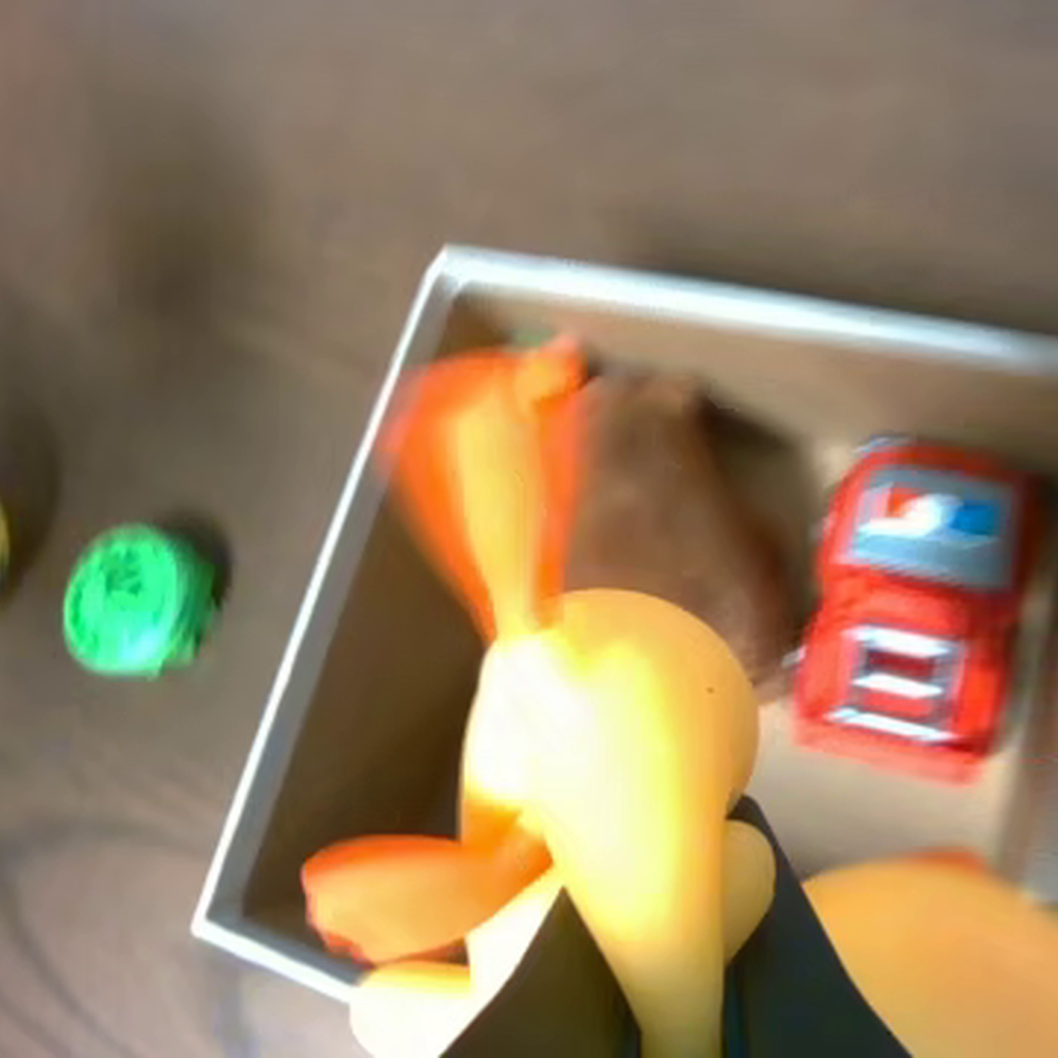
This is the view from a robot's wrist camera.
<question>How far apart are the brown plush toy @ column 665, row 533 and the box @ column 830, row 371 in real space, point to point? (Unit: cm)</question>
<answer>6.2 cm.</answer>
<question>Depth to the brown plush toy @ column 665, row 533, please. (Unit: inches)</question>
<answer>10.2 in.</answer>
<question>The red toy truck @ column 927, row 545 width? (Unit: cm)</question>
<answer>5.0 cm.</answer>
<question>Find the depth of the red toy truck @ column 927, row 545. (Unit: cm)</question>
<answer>24.0 cm.</answer>
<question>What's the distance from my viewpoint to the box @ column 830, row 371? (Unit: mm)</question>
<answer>253 mm.</answer>
